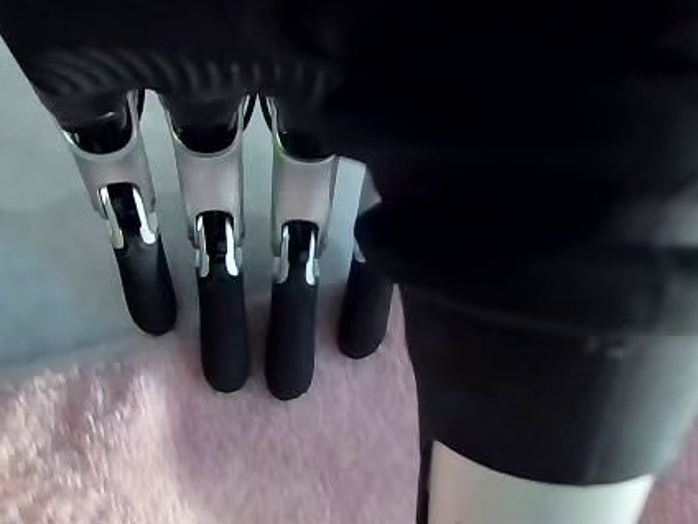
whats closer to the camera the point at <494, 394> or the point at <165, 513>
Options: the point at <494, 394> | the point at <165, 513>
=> the point at <494, 394>
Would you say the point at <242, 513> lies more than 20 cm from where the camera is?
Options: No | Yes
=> No
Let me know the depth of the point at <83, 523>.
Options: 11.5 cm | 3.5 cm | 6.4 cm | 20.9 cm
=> 11.5 cm
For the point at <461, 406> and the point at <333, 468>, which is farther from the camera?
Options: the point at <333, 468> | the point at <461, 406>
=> the point at <333, 468>
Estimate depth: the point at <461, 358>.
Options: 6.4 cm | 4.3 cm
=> 6.4 cm
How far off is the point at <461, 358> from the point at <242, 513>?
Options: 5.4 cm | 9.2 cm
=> 9.2 cm
